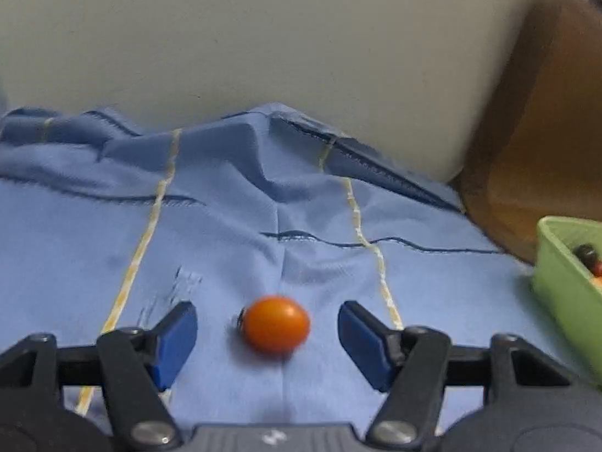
Operator: Does a rightward nudge carry the blue cloth located at (44, 255) away from the centre or toward the centre of the image?
Robot: toward the centre
Operator: If an object sitting exactly at the photo's centre swapped places with the blue cloth located at (44, 255), which way would that object move, right or left?
Robot: left
